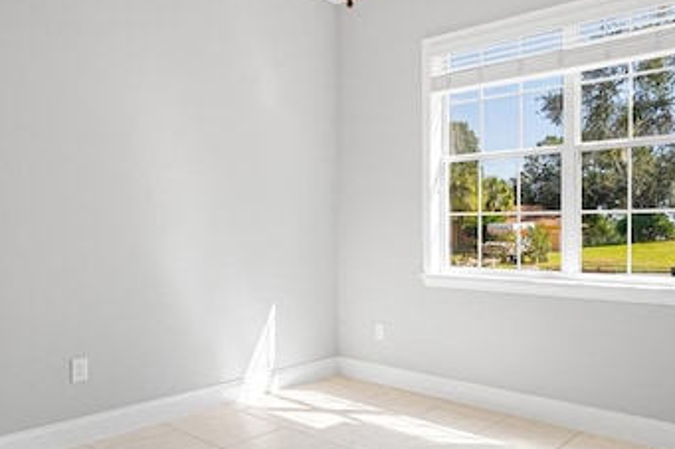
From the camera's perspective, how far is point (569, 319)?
132 inches

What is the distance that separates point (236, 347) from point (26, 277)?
139cm

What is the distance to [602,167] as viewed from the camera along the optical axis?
332cm

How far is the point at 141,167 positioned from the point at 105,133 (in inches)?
10.5

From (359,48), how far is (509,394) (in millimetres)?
2670

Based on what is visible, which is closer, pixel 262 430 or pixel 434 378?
pixel 262 430

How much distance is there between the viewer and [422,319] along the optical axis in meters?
4.06

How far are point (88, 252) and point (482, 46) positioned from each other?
2.64m

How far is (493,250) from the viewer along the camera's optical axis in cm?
383

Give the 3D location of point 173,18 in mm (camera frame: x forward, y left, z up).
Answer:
(3610, 972, 1225)

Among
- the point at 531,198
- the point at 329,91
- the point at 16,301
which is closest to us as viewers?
the point at 16,301

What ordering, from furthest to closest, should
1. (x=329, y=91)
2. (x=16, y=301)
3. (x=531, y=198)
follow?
1. (x=329, y=91)
2. (x=531, y=198)
3. (x=16, y=301)

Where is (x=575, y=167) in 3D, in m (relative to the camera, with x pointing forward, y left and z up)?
(3.42, -1.39, 0.33)

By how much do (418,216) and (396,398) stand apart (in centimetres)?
124

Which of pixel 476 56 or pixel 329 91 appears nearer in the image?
pixel 476 56

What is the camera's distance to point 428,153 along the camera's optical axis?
4.02 meters

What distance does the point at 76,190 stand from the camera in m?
3.20

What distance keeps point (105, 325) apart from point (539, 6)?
307 centimetres

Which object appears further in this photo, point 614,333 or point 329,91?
point 329,91

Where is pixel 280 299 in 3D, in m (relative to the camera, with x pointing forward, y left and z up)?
(4.22, 0.40, -0.54)

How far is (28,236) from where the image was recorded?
3.03 m

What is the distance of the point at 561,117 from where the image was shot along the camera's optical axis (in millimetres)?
3499

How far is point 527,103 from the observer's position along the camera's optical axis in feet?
12.0
